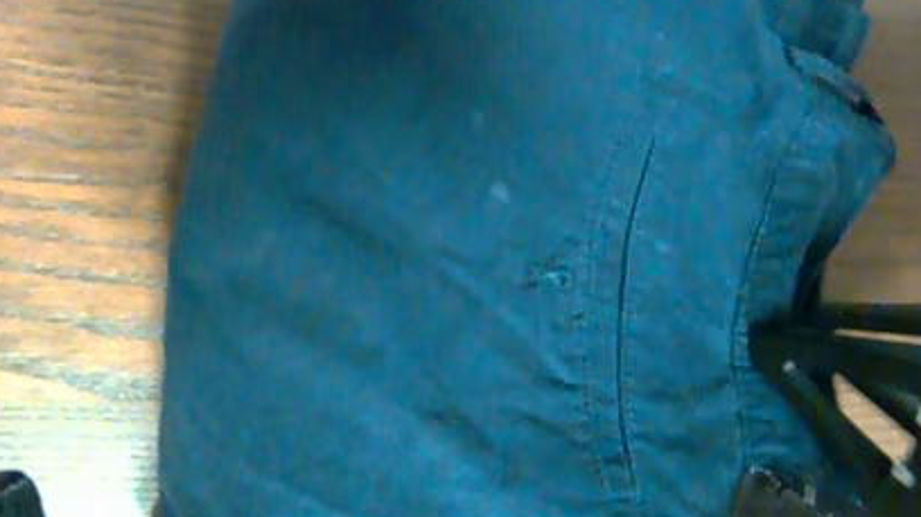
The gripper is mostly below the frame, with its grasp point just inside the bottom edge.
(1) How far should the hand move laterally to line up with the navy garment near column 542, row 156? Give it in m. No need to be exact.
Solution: 0.05 to the right
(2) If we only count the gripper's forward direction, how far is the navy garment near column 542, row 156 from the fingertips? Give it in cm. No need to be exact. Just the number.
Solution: 15
